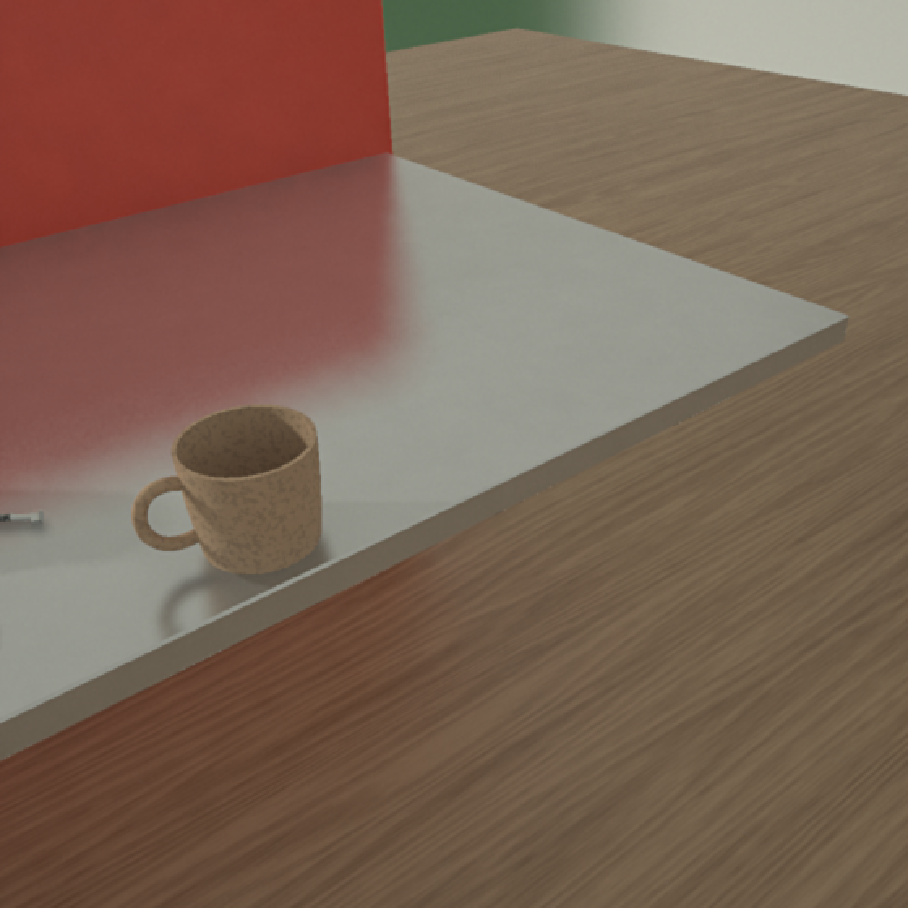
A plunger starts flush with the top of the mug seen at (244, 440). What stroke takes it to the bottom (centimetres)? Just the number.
7.2

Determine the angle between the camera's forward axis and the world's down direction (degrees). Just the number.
58

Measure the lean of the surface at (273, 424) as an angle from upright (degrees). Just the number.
2

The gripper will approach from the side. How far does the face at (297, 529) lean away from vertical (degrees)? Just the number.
5

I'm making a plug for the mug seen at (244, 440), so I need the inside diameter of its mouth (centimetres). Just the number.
9.0

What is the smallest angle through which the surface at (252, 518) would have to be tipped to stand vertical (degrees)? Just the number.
4

